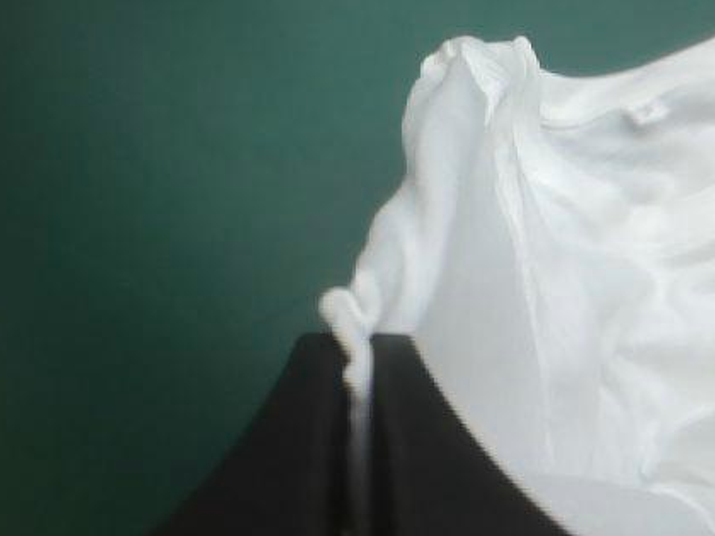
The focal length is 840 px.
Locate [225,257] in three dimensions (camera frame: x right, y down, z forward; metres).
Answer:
(-0.064, -0.005, 0.408)

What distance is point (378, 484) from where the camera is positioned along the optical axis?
0.096 m

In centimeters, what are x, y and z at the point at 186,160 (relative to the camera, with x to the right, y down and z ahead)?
(-8.6, -5.4, 41.8)

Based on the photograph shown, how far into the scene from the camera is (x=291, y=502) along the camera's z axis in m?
0.078

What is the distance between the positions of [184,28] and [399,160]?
134 millimetres

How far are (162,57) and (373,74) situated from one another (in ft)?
0.361

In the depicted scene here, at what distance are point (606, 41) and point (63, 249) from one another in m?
0.290

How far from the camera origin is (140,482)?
39.2 cm

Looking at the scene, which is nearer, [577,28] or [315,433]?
[315,433]

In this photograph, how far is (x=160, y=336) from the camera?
1.323ft

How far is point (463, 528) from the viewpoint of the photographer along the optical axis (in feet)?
0.243

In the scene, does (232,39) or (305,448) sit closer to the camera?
(305,448)

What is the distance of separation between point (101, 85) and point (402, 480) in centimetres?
38.7

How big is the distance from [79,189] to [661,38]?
302 millimetres

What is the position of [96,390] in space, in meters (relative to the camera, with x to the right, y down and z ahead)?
(-0.121, 0.056, 0.401)

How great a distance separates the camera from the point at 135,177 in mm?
417

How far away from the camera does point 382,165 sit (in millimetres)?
412

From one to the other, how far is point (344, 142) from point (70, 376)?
171 millimetres

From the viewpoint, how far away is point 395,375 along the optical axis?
10.3 cm

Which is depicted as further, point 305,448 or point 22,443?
point 22,443

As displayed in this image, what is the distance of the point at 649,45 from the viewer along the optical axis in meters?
0.417
